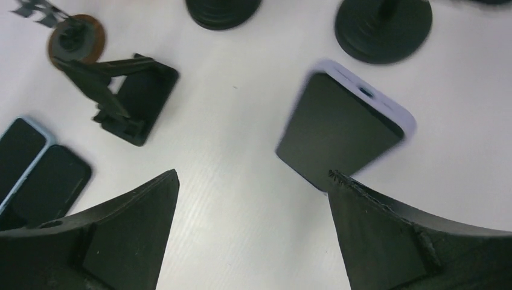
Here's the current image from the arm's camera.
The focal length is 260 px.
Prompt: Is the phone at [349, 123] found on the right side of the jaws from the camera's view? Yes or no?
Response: Yes

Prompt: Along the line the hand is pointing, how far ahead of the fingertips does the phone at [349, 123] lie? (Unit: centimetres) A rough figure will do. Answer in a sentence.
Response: Counting only the direction the gripper points, the phone at [349, 123] is ahead of the jaw tips by 4 centimetres.

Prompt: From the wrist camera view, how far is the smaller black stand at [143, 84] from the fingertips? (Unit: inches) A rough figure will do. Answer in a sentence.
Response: The distance separating the smaller black stand at [143, 84] from the fingertips is 11 inches.

